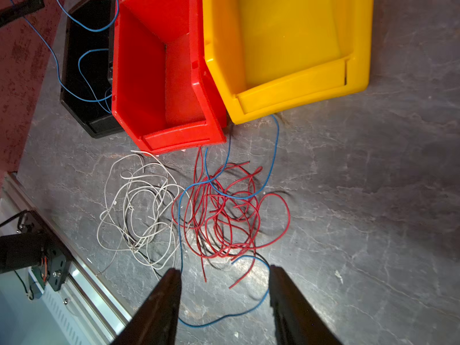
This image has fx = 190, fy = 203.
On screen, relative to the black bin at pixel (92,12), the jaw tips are lower.
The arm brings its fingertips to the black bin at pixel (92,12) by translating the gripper 20.3 centimeters to the left, 15.5 centimeters up and 30.1 centimeters forward.
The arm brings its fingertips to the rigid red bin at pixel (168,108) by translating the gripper 8.1 centimeters to the left, 3.4 centimeters up and 23.0 centimeters forward.
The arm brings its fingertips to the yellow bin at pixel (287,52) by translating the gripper 7.1 centimeters to the right, 10.0 centimeters up and 18.4 centimeters forward.
